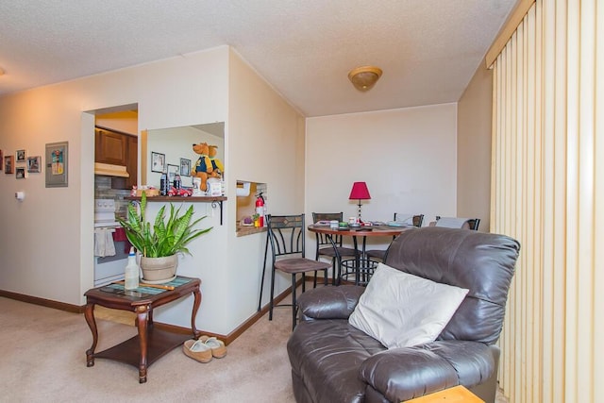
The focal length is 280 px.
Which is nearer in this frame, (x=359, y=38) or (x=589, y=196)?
(x=589, y=196)

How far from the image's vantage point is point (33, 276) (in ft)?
10.4

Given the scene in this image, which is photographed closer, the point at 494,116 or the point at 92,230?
the point at 494,116

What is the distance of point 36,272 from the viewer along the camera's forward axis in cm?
314

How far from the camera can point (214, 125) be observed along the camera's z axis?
235 cm

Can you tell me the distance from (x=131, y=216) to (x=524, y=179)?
2664mm

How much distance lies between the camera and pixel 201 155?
2.43 meters

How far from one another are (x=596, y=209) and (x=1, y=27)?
3739 millimetres

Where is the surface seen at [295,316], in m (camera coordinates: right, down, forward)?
(-0.05, 1.01, 2.43)

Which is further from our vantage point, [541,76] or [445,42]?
[445,42]

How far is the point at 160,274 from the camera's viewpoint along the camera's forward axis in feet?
7.03

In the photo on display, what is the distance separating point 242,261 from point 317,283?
5.70 feet

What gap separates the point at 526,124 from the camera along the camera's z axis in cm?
153

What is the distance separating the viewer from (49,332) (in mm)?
2461

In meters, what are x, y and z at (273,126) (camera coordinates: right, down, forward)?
(-0.33, -0.85, 3.18)

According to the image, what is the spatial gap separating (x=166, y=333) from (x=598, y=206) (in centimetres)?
278

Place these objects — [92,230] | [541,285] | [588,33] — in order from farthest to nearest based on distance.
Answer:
[92,230], [541,285], [588,33]

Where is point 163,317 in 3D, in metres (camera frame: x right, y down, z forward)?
(-1.24, 1.04, 2.50)

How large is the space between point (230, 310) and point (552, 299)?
2.10m

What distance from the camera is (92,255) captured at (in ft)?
9.91

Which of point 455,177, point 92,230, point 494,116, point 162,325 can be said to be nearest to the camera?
point 494,116

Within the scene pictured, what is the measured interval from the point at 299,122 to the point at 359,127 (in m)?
0.88

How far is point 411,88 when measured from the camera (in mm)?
3186
